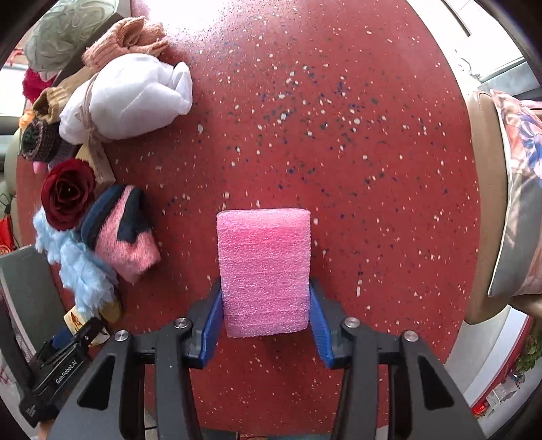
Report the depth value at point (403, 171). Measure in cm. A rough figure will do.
around 11 centimetres
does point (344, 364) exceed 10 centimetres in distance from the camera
no
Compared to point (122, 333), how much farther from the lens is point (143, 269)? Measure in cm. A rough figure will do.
around 5 centimetres
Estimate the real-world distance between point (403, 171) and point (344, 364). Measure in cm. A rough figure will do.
around 12 centimetres
